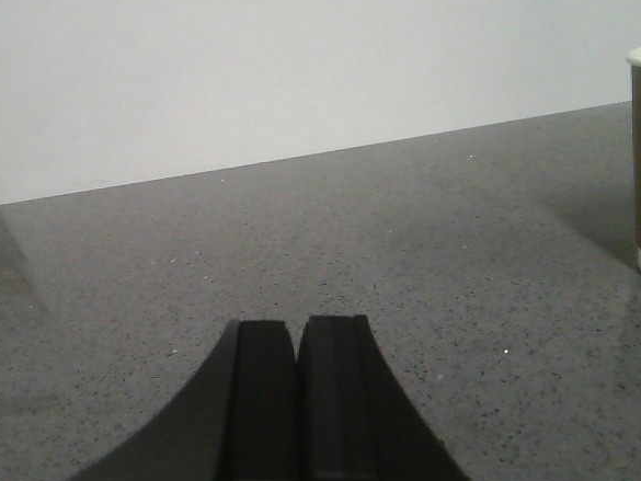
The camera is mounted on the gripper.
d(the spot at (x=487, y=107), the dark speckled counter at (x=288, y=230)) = 36.4 cm
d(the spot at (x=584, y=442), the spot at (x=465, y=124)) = 53.3 cm
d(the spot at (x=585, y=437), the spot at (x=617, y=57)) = 61.0 cm
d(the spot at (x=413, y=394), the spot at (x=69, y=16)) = 57.7 cm
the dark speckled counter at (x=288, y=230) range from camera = 47.9 cm
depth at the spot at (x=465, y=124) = 70.4 cm
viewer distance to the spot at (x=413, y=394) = 26.8 cm
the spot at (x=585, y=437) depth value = 23.3 cm
